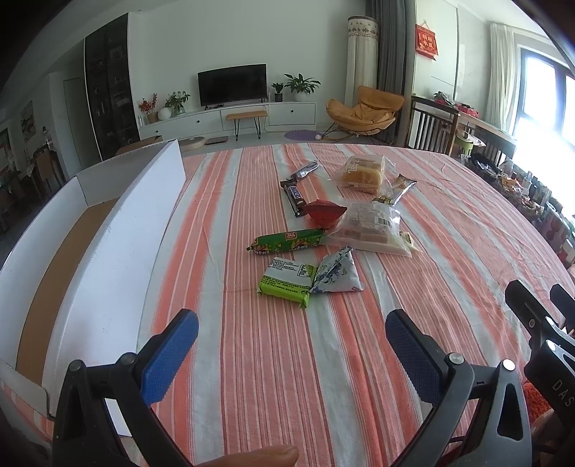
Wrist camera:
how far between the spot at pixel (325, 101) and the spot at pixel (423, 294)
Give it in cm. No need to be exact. 302cm.
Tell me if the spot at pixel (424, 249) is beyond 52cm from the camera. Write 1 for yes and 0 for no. 0
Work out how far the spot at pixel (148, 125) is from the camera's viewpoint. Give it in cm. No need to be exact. 215cm.
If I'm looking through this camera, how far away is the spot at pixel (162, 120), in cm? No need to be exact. 219cm.
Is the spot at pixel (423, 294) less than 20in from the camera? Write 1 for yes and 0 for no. 1
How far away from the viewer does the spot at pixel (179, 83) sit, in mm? 1998mm.
